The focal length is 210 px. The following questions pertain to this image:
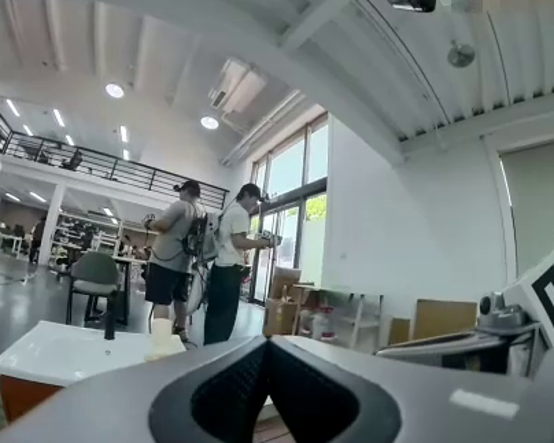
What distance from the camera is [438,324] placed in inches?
66.09

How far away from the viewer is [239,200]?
6.341ft

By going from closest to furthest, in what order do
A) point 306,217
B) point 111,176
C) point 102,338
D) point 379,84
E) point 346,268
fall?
point 102,338
point 379,84
point 346,268
point 306,217
point 111,176

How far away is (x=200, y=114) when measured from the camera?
6.276 m

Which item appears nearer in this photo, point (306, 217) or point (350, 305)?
point (350, 305)

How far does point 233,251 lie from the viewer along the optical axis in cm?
168.3

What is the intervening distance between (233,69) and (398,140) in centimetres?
401.6

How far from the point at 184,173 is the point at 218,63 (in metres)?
3.618

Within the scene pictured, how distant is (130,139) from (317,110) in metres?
6.297

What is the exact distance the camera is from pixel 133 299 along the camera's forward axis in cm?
311.6

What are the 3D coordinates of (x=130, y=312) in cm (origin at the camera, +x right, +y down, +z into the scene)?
(-207.0, 126.9, 238.5)

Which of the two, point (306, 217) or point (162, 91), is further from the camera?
point (162, 91)

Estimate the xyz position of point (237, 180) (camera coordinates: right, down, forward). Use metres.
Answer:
(-1.339, -1.432, 7.006)

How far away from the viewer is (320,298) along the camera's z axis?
9.312 ft

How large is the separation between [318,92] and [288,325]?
265.1 centimetres

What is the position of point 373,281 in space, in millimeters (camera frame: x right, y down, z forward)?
(1240, 757, 2449)

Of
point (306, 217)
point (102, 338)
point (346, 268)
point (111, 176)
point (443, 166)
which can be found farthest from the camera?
point (111, 176)

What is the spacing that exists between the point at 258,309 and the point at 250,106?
5.468 m

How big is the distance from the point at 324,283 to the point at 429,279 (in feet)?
4.973

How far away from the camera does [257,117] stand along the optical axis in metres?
5.975

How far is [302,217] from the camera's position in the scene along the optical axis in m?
4.318

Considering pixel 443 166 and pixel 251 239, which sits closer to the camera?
pixel 251 239

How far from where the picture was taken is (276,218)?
16.612ft
